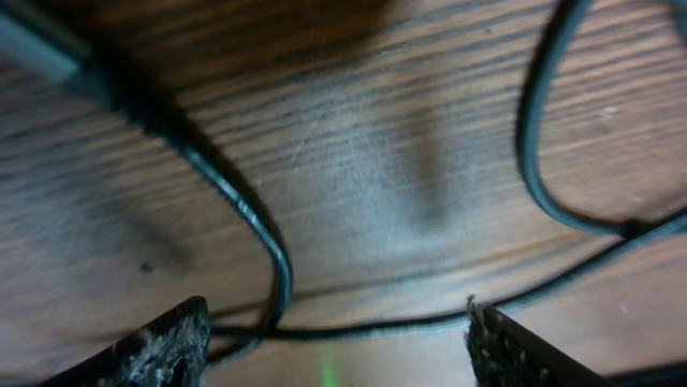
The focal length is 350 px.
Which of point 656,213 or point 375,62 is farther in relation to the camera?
point 656,213

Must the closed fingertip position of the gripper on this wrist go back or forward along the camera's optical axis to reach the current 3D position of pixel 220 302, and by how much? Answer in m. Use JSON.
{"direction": "forward", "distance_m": 0.020}

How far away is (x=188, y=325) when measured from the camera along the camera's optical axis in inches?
3.36

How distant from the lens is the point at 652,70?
0.072 m

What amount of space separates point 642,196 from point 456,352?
0.368ft

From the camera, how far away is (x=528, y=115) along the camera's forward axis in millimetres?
76

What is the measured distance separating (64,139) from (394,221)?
0.250ft

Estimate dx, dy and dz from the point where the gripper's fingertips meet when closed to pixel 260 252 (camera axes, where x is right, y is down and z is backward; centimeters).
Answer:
(-2.3, -1.7, -0.4)

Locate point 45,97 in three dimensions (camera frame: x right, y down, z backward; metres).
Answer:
(-0.052, -0.017, -0.061)

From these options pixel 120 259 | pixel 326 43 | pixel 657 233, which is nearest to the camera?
pixel 326 43

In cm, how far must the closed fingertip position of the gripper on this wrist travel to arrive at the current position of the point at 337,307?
3.3

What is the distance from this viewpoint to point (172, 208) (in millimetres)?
83

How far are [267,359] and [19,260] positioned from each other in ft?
0.323

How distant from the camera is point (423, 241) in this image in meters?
0.105

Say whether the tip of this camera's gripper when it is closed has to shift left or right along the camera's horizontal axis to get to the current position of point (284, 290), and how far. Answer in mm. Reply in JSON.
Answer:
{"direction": "left", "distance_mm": 18}

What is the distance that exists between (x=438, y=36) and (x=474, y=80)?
13 mm

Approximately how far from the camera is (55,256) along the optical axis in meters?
0.089

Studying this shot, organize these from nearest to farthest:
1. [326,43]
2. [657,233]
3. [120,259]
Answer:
[326,43], [120,259], [657,233]

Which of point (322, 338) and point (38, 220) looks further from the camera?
point (322, 338)

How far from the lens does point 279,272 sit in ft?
0.345

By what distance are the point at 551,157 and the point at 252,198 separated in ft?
0.244

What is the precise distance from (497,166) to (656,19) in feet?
0.128

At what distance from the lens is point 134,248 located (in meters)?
0.091

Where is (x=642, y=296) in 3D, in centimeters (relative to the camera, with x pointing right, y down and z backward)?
(13.3, 4.5, -15.4)

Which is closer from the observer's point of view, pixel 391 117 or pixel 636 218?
pixel 391 117

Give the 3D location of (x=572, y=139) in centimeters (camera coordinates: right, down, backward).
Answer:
(5.5, -1.3, -8.3)

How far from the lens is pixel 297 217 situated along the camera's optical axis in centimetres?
9.0
